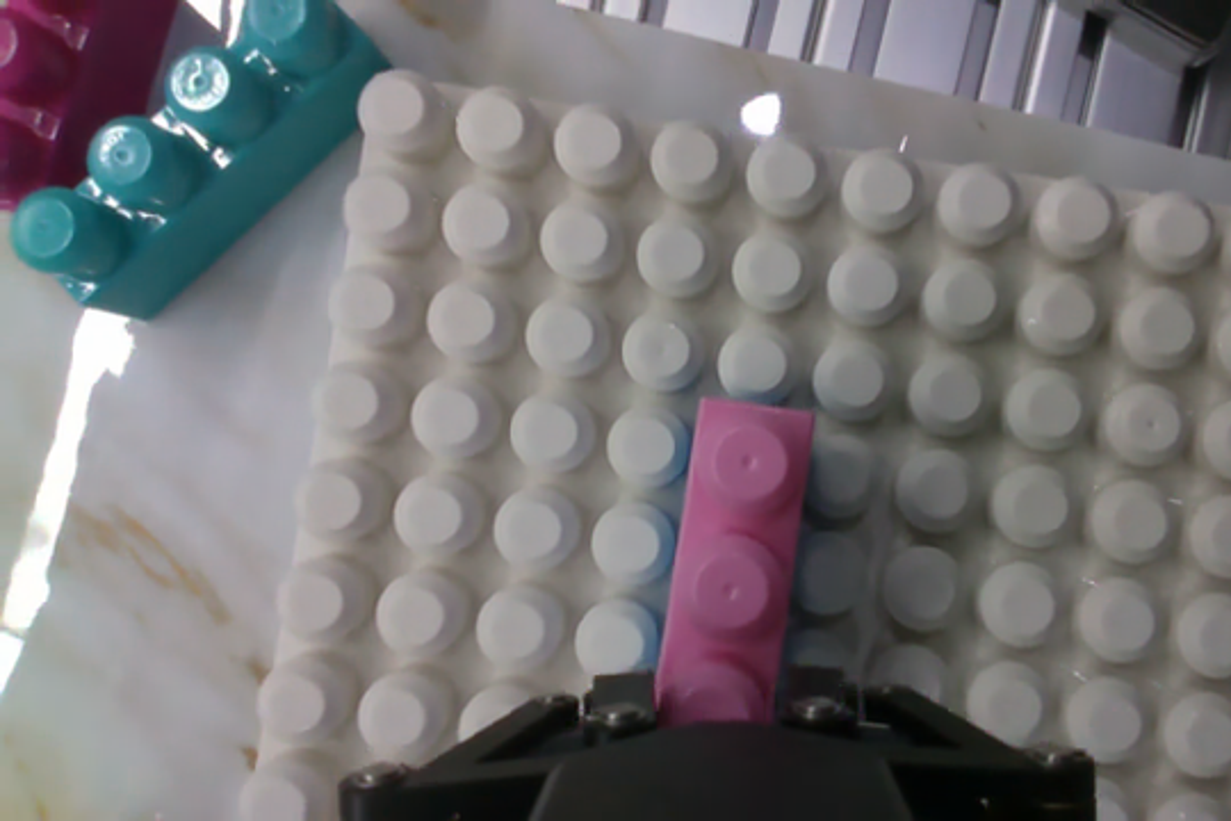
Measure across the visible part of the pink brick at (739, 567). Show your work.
True size ≈ 3.1 cm
Opposite edges: (675, 558), (792, 576)
Size in the image = √((792 - 675)² + (576 - 558)²) = 118 px
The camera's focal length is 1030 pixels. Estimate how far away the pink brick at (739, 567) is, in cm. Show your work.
Depth = focal length × true size / size in the image = 1030 × 3.1 / 118 = 27.1 cm
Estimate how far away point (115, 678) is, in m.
0.36
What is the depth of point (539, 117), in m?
0.34
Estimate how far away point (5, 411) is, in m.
0.37
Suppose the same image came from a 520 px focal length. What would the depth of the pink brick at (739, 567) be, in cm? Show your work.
Depth = focal length × true size / size in the image = 520 × 3.1 / 118 = 13.7 cm
